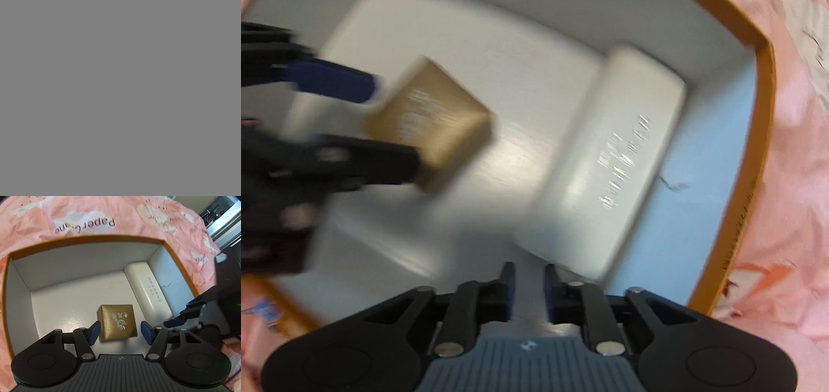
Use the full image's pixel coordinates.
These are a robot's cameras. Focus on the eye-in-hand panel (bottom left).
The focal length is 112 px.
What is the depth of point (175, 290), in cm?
20.7
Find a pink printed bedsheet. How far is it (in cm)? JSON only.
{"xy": [105, 215], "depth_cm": 20.1}
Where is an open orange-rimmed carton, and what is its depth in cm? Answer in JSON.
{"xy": [90, 239], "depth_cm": 12.8}
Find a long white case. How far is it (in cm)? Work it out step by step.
Position in the image: (148, 292)
Edge pixels: (134, 263), (162, 324)
Size in the image = sqrt((162 - 134)**2 + (324 - 263)**2) = 67 px
Actual size ~ 13.7 cm
Distance = focal length * actual size / size in the image = 112 * 13.7 / 67 = 22.9 cm
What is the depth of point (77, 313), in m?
0.176
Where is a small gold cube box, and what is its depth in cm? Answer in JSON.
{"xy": [117, 322], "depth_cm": 14.9}
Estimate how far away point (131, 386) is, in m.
0.038
